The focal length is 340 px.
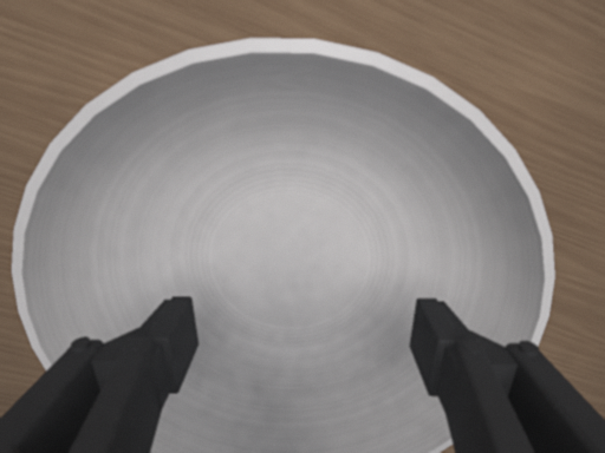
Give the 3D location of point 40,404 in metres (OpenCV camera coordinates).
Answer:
(-0.058, 0.039, 0.075)

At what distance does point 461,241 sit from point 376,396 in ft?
0.281

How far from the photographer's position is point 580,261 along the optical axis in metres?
0.163

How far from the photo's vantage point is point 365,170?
5.31 inches

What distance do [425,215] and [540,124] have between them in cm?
6.0

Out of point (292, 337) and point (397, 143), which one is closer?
point (397, 143)

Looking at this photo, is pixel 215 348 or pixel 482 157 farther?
pixel 215 348

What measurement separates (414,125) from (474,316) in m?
0.083

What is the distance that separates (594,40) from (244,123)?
0.134 metres

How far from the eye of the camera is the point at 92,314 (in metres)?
0.135

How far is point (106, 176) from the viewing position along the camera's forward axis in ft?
0.372

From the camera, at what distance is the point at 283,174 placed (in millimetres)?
141

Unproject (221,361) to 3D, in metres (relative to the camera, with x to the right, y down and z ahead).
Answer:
(-0.040, 0.067, 0.169)

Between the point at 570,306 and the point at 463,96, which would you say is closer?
the point at 463,96

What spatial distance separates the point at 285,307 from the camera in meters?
0.168

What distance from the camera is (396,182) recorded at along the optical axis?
134 mm

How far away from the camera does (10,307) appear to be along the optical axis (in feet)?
0.565
